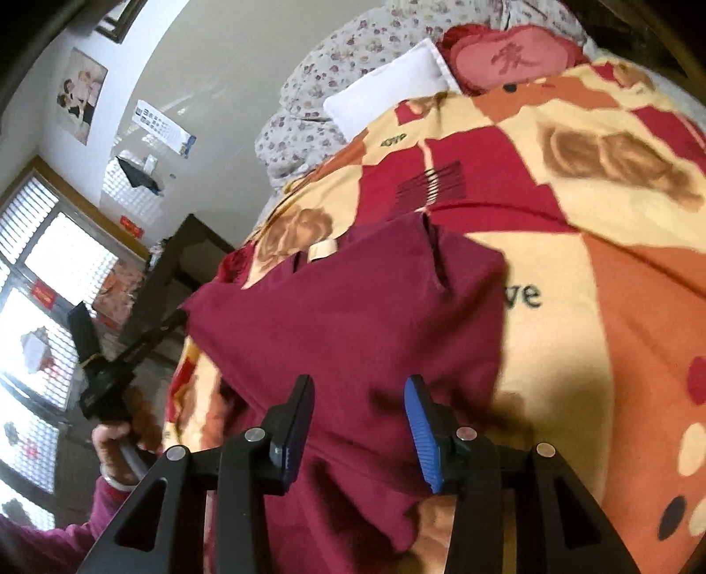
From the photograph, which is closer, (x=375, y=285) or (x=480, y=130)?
(x=375, y=285)

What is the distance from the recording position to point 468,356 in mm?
163

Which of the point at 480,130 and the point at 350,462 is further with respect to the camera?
the point at 480,130

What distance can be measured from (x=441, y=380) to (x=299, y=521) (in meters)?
0.181

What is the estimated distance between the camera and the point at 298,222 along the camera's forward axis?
18.35 inches

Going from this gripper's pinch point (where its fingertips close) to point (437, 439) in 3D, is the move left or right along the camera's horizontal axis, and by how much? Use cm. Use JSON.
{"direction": "right", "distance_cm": 2.4}

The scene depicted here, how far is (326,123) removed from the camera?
76.3 cm

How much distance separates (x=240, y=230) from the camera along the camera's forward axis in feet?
5.664

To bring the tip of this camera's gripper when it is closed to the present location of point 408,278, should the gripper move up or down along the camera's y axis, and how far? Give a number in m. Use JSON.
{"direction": "up", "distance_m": 0.063}

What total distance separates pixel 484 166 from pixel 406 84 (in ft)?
1.681

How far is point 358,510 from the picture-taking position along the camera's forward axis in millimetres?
165

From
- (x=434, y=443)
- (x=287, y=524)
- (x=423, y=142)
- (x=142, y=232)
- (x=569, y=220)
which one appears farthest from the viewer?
(x=142, y=232)

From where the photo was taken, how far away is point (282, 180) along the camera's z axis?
991 mm

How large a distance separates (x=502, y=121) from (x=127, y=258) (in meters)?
2.702

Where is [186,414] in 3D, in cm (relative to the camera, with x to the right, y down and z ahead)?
(-32.9, 19.9, 43.2)

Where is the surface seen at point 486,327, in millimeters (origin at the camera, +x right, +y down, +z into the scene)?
(88, 10, 167)

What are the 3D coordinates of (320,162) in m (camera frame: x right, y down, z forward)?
(-0.120, -0.528, 0.850)

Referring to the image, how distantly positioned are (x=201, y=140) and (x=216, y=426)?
1.527m

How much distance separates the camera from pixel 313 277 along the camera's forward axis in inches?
11.29

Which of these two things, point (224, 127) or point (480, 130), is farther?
point (224, 127)

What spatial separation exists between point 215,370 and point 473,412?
44.3 centimetres

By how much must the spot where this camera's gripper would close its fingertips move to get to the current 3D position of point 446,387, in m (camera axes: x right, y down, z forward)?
(0.057, 0.010, 0.031)

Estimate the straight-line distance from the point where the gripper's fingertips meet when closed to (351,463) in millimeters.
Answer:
67

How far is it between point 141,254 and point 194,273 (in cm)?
58.6

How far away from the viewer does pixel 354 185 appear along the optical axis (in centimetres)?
44.0

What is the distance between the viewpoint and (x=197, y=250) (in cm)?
186.1

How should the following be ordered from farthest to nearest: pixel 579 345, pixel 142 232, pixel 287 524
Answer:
pixel 142 232 > pixel 287 524 > pixel 579 345
